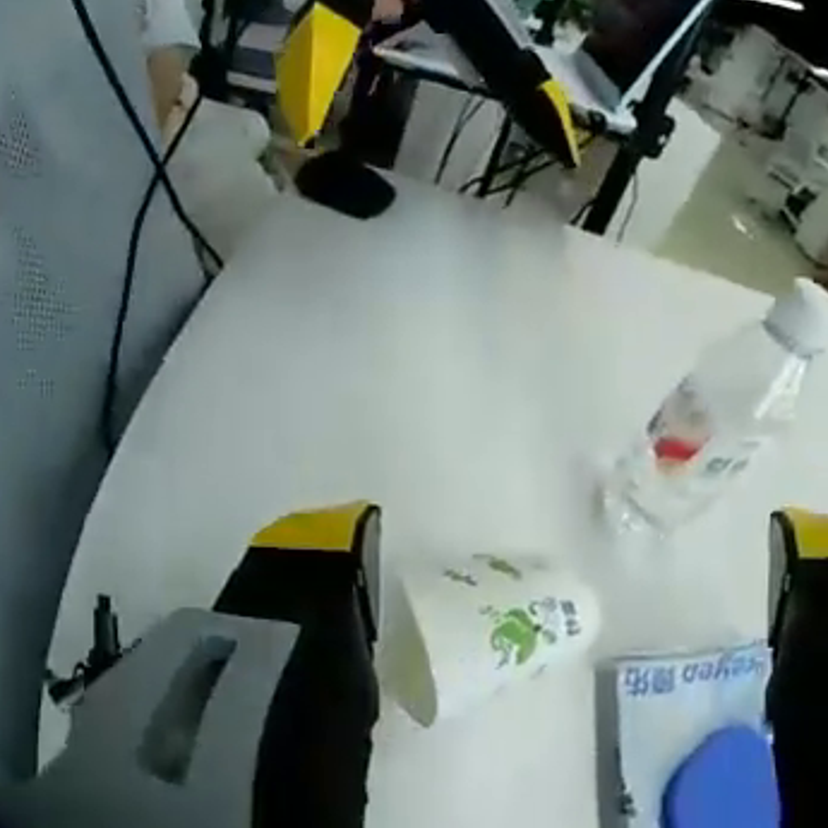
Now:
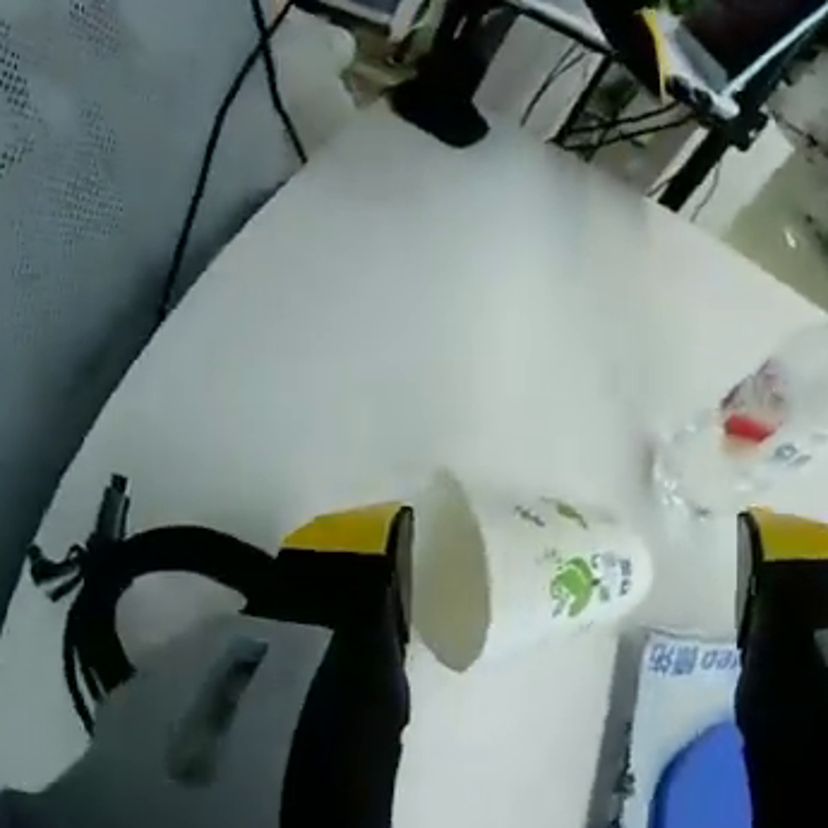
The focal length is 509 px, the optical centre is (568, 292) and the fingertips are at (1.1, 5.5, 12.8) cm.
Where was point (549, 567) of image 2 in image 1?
[486, 622]
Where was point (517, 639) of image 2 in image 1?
[469, 693]
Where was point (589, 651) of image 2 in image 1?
[558, 688]
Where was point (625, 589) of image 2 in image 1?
[572, 629]
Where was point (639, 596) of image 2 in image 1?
[592, 632]
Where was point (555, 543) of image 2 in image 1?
[489, 599]
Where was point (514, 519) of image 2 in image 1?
[445, 583]
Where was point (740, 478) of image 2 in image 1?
[678, 497]
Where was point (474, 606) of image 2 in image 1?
[420, 668]
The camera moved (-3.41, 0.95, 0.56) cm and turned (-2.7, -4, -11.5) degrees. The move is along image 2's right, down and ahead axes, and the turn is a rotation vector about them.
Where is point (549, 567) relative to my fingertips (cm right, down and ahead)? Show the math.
In image 1: (486, 622)
Lens distortion: too large to triangulate
Depth ≈ 15.4 cm
Right of the camera ≈ -0.7 cm
Down from the camera ≈ 9.3 cm
Offset = (right, down, depth) − fingertips = (-0.7, 9.3, 15.4) − (1.1, 5.5, 12.8) = (-1.8, 3.8, 2.6) cm
Between the fingers? no
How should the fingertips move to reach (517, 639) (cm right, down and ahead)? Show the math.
In image 1: (469, 693)
Lens distortion: too large to triangulate
Depth ≈ 13.8 cm
Right of the camera ≈ -1.7 cm
Down from the camera ≈ 11.4 cm
Offset = (right, down, depth) − fingertips = (-1.7, 11.4, 13.8) − (1.1, 5.5, 12.8) = (-2.8, 5.9, 1.0) cm
Between the fingers? no
